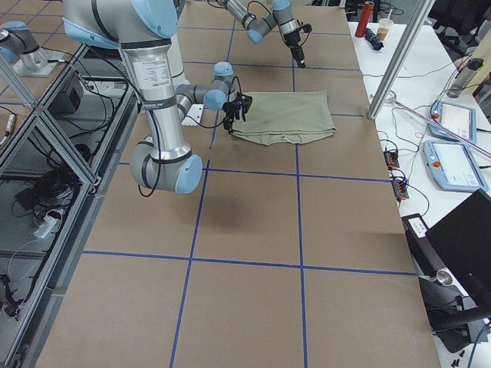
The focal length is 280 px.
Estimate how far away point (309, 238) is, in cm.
107.0
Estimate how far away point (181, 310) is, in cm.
92.3
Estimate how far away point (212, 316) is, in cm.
91.3
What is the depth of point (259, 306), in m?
0.931
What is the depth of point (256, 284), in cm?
97.2
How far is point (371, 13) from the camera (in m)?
1.933
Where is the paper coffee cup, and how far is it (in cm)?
(385, 24), 200.8 cm
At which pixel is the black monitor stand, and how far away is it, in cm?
(455, 319), 89.7 cm
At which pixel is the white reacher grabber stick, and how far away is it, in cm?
(423, 116), 158.4 cm
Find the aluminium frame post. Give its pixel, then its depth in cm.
(409, 39), 109.4 cm
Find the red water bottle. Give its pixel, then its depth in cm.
(367, 11), 193.5 cm
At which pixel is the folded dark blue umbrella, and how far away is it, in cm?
(370, 37), 202.7 cm
